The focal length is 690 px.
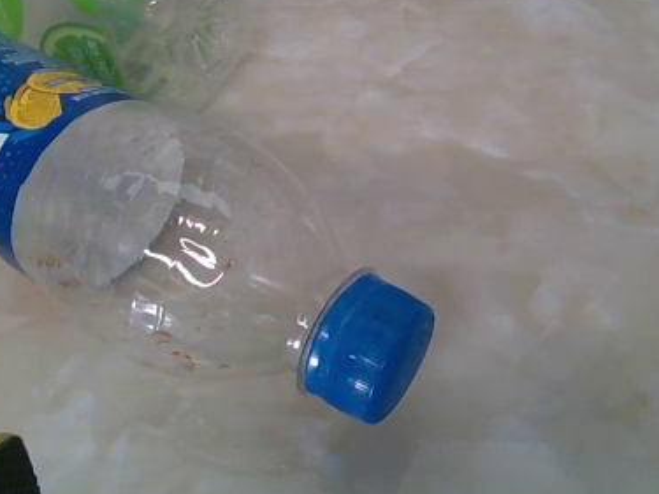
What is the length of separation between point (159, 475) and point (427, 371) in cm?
7.4

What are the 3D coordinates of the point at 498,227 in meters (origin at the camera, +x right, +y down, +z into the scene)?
(0.054, -0.006, 0.218)

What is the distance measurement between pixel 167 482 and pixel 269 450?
0.026m

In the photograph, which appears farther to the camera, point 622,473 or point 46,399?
point 46,399

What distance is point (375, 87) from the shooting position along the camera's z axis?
26.4 centimetres

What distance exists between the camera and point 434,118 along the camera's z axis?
0.251m

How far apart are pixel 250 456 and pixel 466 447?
0.054 m

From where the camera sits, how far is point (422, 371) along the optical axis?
7.45 inches

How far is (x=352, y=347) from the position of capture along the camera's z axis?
0.147 metres

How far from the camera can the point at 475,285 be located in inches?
8.07

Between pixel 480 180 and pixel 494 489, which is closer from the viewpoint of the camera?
pixel 494 489

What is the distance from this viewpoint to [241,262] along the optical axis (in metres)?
0.162

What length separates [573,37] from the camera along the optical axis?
0.277 meters

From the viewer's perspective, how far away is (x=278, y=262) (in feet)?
0.529

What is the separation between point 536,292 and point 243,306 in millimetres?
91

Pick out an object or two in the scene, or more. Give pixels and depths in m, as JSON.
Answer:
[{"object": "Pepsi bottle", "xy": [71, 185], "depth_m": 0.166}]

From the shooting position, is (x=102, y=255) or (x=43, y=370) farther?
(x=43, y=370)

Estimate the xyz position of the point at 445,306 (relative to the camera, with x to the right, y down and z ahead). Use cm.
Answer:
(3.4, 1.7, 20.1)
